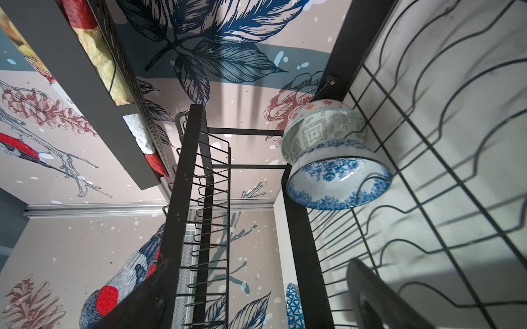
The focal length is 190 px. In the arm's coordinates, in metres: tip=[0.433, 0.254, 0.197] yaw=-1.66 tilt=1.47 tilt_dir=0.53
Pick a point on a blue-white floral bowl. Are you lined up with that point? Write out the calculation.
Blue-white floral bowl: pixel (336, 182)
Where the gripper would land if lowered vertically: (505, 264)
Error right in the picture ≈ -0.130 m
Error up in the picture ≈ 0.101 m
Picture right, in the arm's axes = (cos(yaw), sin(yaw)) = (cos(-1.66), sin(-1.66)) = (-0.089, -0.996)
Picture up, in the arm's axes = (-sin(yaw), cos(yaw)) = (0.996, -0.089)
Move = error right × picture right + error up × picture up = -0.130 × (-0.089, -0.996) + 0.101 × (0.996, -0.089) = (0.112, 0.120) m
Goal = tip + move = (0.433, 0.254) + (0.112, 0.120) = (0.545, 0.374) m
Distance to move = √(0.112² + 0.120²) = 0.164 m
Lined up (within 0.02 m)? 0.164 ≥ 0.02, so no
